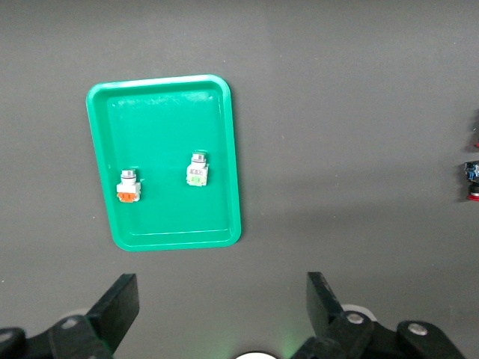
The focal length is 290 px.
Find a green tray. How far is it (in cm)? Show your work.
Location: (148, 123)
Endpoints: (156, 79), (170, 248)
Size in the image = sqrt((170 - 156)^2 + (248 - 79)^2) = 170 px
Real size ≈ 33.3 cm
Depth = focal length * real size / size in the image = 290 * 33.3 / 170 = 56.8 cm
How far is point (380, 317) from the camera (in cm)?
65.4
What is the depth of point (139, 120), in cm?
55.8
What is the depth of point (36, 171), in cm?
59.0
